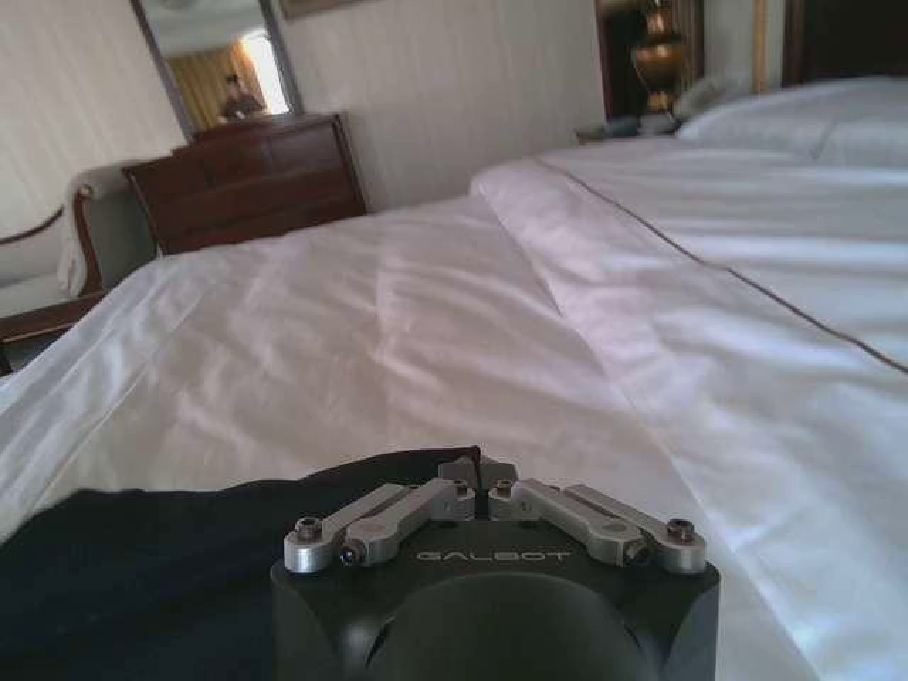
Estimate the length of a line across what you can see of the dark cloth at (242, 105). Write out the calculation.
True span ≈ 21.7 cm
Edge pixels: (221, 113), (257, 100)
Span in pixels = √((257 − 221)² + (113 − 100)²) = 38 px
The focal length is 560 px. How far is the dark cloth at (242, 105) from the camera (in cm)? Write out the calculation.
Distance from the camera = focal length × true span ÷ span in pixels = 560 × 21.7 ÷ 38 = 319.8 cm
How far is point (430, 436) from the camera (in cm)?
58.3
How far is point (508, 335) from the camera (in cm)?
72.5
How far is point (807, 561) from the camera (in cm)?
32.6
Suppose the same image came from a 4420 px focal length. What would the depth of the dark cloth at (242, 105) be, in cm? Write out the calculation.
Distance from the camera = focal length × true span ÷ span in pixels = 4420 × 21.7 ÷ 38 = 2524.1 cm
